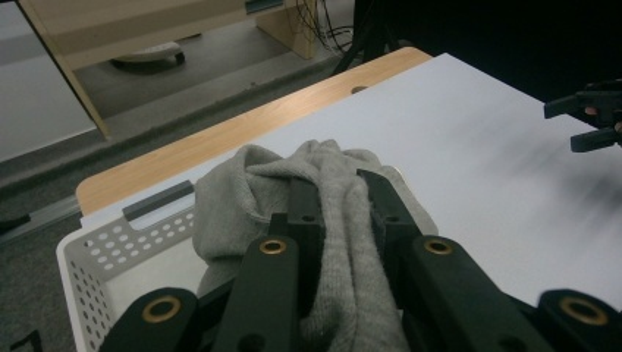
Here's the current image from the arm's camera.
- the spot at pixel x=103, y=77 / the basket near x=94, y=257 distance (cm): 187
- depth of the basket near x=94, y=257 (cm): 35
- the spot at pixel x=348, y=41 vs the spot at pixel x=103, y=103 nearer: spot at pixel x=103, y=103
- the spot at pixel x=509, y=35 distance from viewpoint (cm): 127
- 3D dist the spot at pixel x=18, y=207 to the spot at pixel x=509, y=35 (cm): 208
- the spot at pixel x=18, y=207 or the spot at pixel x=103, y=77 nearer camera: spot at pixel x=18, y=207
- camera-to-spot at pixel x=189, y=147 distance (cm): 56
